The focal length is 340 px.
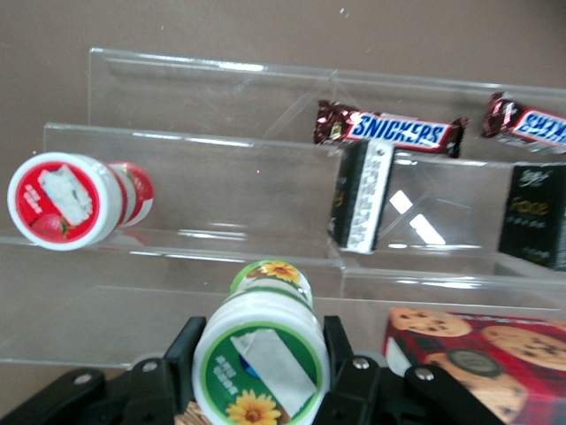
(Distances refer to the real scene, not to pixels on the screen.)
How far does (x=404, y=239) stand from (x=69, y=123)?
0.363 m

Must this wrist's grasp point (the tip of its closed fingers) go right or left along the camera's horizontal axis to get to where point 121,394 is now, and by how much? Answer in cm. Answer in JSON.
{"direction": "left", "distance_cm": 3.8}

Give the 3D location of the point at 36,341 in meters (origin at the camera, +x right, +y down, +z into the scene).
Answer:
(-0.161, 0.083, 0.218)

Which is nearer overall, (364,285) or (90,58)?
(364,285)

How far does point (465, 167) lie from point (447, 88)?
0.091 meters

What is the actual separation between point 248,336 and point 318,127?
0.782 ft

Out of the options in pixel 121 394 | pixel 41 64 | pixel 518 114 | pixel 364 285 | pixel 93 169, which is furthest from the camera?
pixel 41 64

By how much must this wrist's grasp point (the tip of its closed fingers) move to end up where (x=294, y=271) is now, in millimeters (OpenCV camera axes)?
(14, -19, 44)

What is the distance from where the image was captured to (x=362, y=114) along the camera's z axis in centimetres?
31.1

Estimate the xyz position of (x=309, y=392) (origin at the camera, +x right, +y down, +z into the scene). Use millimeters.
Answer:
(8, 67, 127)

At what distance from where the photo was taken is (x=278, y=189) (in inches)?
14.15

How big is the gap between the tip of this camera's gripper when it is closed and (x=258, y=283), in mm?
22

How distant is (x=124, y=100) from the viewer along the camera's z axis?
34.5 centimetres

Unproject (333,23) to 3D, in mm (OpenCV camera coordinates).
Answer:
(48, -195, 348)

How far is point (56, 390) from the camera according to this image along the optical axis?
0.096m

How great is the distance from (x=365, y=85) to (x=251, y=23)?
0.133 meters

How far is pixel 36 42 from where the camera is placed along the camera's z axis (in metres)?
0.337

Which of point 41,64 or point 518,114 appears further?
point 41,64

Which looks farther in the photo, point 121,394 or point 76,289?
point 76,289

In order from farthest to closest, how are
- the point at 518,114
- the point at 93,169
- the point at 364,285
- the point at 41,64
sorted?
the point at 41,64
the point at 518,114
the point at 364,285
the point at 93,169

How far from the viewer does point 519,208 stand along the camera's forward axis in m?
0.262

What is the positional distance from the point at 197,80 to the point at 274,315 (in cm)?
29.3

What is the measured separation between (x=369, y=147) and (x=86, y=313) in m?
0.246

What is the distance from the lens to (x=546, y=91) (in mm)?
362

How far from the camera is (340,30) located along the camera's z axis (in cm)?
34.9

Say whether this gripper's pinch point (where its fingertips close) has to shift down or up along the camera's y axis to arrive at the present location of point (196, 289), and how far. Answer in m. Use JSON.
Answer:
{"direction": "down", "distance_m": 0.029}

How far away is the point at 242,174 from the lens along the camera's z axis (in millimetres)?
357
